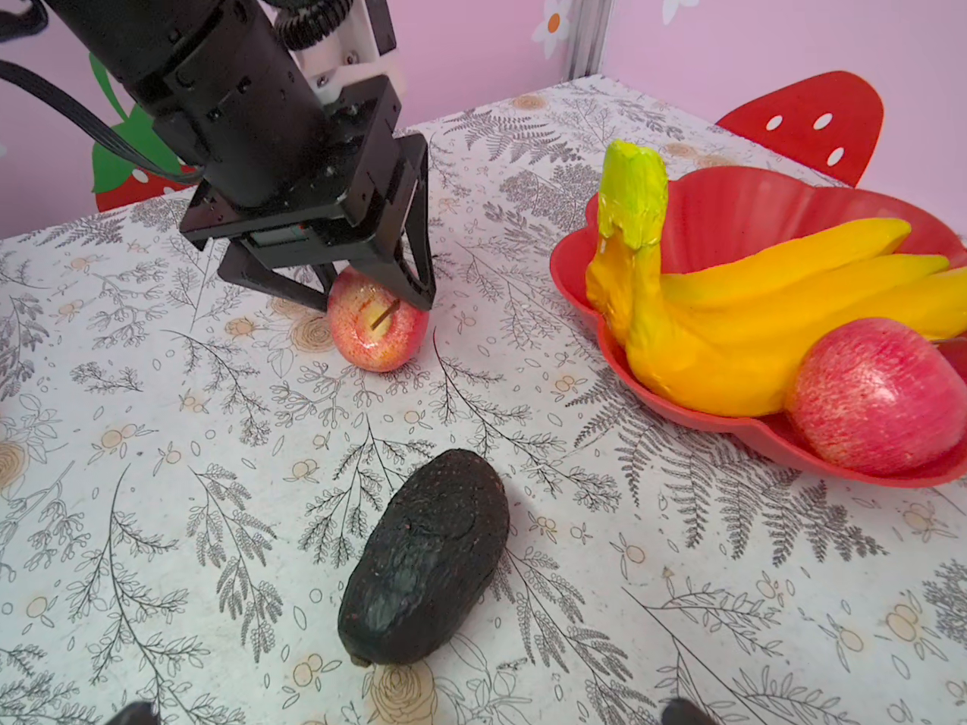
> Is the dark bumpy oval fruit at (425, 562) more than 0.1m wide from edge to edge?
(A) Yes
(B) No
B
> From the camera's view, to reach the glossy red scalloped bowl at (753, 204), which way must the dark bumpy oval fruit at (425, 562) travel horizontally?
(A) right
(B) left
A
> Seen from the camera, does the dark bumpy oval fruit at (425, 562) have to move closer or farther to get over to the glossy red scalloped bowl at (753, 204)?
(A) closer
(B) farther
B
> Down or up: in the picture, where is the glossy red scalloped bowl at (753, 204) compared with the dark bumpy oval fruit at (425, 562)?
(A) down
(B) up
B
